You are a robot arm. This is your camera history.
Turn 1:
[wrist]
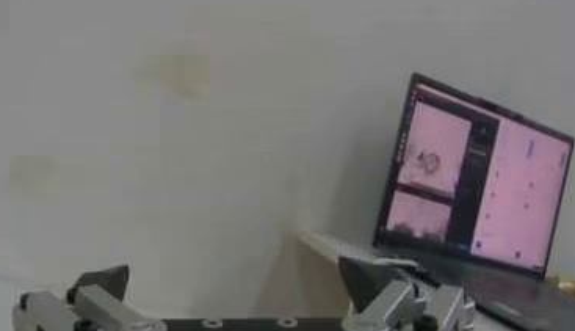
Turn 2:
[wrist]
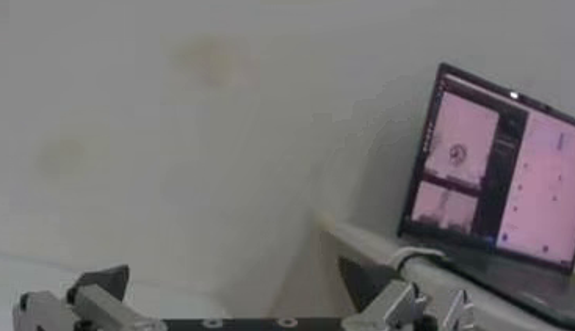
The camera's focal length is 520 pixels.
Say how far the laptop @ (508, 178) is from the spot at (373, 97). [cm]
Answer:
~23.3 centimetres.
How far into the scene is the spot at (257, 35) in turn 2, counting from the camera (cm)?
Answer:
~71.7 centimetres.
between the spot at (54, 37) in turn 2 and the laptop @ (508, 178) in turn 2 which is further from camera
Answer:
The laptop @ (508, 178) in turn 2.
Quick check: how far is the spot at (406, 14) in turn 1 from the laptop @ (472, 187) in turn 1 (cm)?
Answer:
~27.7 centimetres.
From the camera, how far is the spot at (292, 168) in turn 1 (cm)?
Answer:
~77.2 centimetres.
